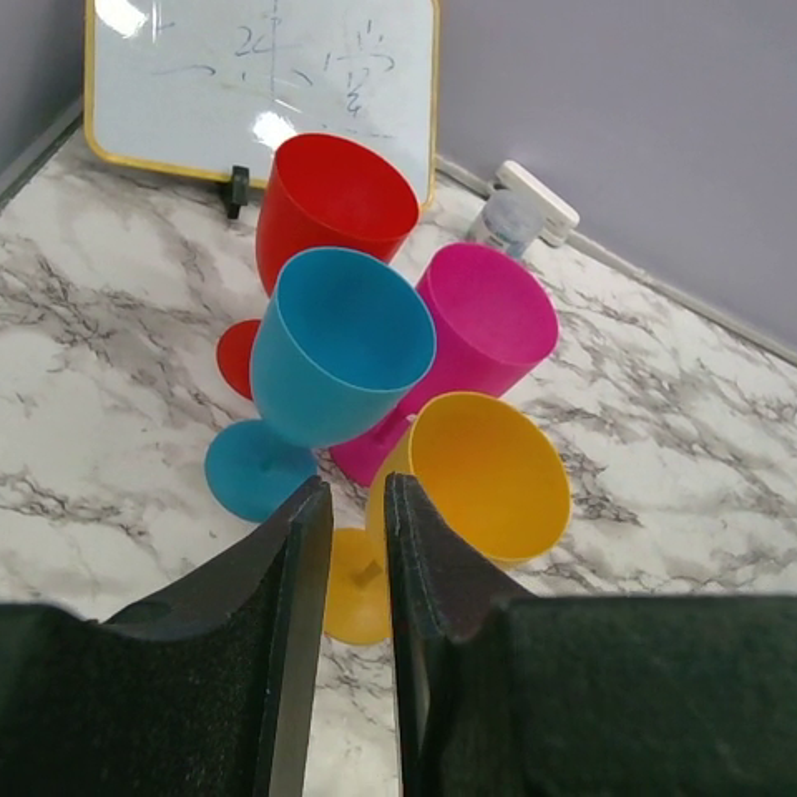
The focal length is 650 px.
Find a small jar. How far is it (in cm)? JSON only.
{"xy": [507, 224], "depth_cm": 61.2}
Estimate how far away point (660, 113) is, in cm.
64.4
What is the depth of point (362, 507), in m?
0.445
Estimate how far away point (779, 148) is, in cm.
64.6
